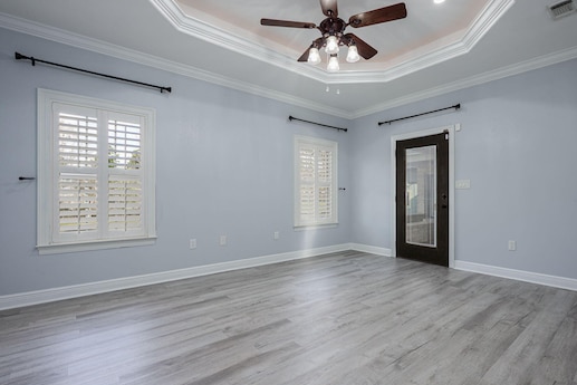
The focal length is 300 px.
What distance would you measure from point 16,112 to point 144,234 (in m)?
1.70

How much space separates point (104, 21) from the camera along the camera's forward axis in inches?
123

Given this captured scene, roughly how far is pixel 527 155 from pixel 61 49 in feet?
18.1

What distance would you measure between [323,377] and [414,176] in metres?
3.89

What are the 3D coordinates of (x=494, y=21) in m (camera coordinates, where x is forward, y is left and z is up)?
(2.79, -2.04, 1.68)

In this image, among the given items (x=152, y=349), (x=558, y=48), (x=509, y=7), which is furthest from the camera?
(x=558, y=48)

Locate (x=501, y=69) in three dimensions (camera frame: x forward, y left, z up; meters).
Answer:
(3.75, -2.84, 1.63)

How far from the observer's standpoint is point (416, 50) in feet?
13.0

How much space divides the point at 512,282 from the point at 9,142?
5.67 metres

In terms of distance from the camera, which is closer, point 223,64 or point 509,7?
point 509,7

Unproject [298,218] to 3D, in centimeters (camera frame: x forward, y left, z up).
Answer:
(513, -20, -44)

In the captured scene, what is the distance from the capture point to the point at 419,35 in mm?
3600

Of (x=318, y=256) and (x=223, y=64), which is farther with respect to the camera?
(x=318, y=256)

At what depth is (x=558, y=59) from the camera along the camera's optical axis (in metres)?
3.31

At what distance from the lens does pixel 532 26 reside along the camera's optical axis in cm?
282

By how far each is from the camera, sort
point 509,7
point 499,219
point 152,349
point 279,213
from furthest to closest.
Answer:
point 279,213, point 499,219, point 509,7, point 152,349

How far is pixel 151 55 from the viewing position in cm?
381

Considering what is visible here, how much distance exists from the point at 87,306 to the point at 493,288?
14.2 ft

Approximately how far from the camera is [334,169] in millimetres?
5695

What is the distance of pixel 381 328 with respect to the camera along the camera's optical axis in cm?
236

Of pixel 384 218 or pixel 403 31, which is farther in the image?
pixel 384 218

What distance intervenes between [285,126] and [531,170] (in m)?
3.54

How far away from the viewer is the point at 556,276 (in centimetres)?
328
